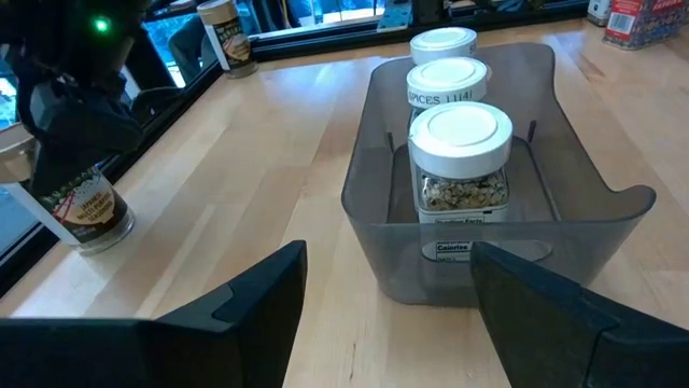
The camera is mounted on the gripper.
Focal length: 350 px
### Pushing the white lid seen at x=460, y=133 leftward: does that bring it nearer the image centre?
yes

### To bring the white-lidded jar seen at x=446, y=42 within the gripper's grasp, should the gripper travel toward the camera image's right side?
yes

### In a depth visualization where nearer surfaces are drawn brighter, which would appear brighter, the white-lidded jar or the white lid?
the white lid

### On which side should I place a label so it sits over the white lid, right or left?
right

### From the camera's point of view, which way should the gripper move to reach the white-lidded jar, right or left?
right

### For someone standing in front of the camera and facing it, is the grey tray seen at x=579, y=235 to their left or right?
left

